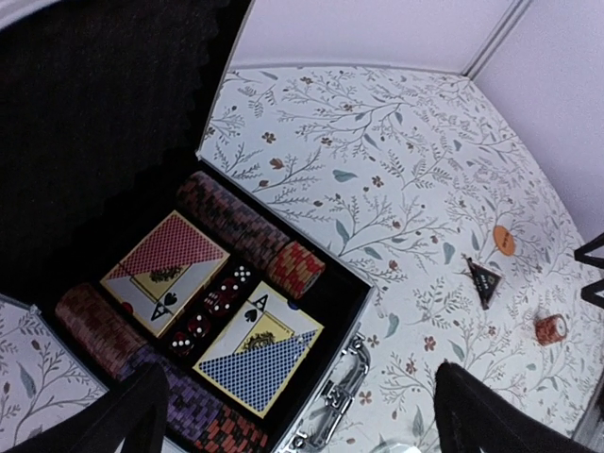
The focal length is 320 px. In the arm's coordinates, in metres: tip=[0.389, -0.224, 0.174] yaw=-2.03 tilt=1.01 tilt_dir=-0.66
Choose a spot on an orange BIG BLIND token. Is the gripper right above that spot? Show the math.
Orange BIG BLIND token: at (504, 240)
Spot straight below the gripper: (242, 389)
Gap right in the image ≈ 0.368 m
Gap up in the image ≈ 0.185 m
Image right, in the arm's axes = (cos(yaw), sin(yaw)) = (cos(-2.03), sin(-2.03)) = (-0.443, -0.896)
Image up, in the arm's axes = (-sin(yaw), cos(yaw)) = (0.896, -0.443)
Move = gap right * image right + gap up * image up = 0.368 * (-0.443, -0.896) + 0.185 * (0.896, -0.443) = (0.003, -0.412) m
Goal = tip + move = (0.389, -0.224) + (0.003, -0.412) = (0.392, -0.636) m
Length of the move = sqrt(0.003^2 + (-0.412)^2) = 0.412 m
Lined up (within 0.02 m)? 0.412 >= 0.02, so no
